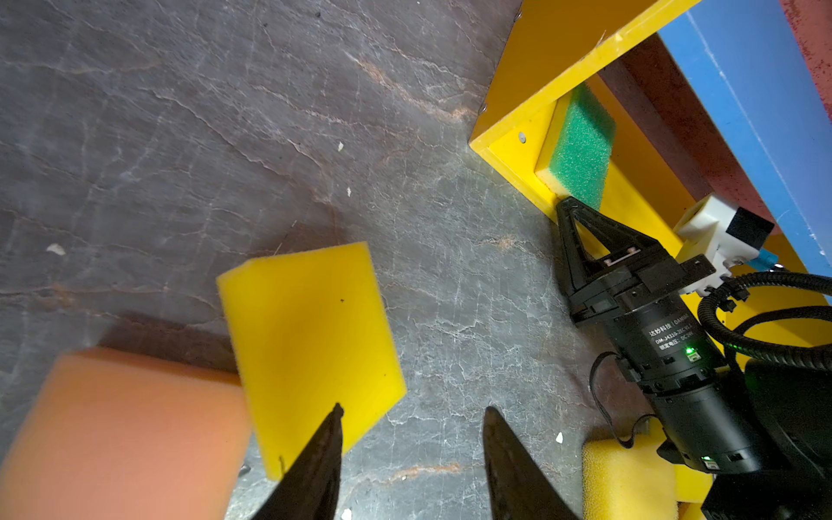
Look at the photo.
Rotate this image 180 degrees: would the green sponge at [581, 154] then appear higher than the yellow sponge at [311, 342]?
no
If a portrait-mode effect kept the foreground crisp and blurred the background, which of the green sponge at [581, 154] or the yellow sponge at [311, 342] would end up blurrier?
the green sponge
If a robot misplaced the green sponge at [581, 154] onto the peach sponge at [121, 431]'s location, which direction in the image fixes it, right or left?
right
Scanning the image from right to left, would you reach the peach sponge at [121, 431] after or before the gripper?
after
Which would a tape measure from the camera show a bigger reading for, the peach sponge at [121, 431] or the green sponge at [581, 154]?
the green sponge
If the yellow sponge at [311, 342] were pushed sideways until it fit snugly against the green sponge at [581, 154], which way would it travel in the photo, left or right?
right
